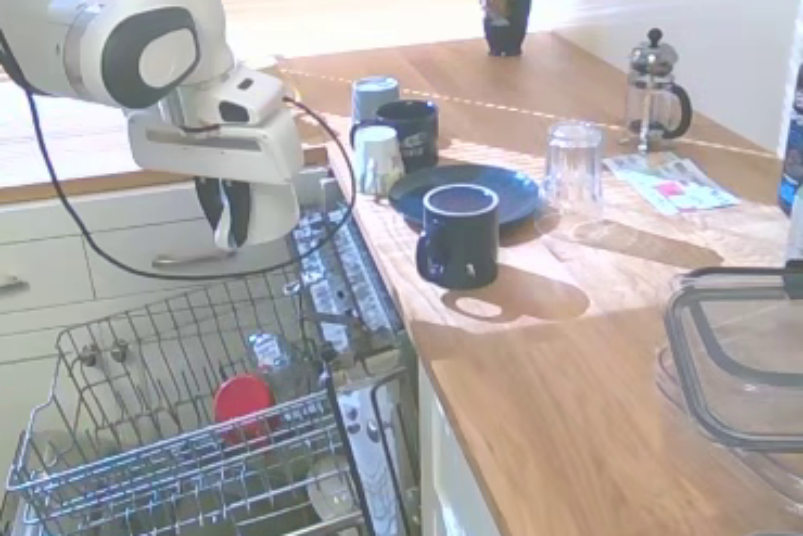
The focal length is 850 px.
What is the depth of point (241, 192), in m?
0.927
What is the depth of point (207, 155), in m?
0.894
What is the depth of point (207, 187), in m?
0.930
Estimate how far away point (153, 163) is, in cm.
93.3
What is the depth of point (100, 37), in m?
0.720
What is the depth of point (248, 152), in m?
0.870
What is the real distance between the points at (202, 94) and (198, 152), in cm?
8.8
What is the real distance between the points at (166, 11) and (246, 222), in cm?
28.7
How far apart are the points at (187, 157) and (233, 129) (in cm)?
8.7
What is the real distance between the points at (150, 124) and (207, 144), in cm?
6.7
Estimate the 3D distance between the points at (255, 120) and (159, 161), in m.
0.159
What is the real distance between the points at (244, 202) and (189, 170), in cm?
7.0
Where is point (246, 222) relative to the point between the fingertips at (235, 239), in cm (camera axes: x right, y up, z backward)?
1.4, 2.1, 1.4
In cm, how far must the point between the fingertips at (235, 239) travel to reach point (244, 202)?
5.7
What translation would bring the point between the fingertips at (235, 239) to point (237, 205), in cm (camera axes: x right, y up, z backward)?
0.9, 4.1, 4.7
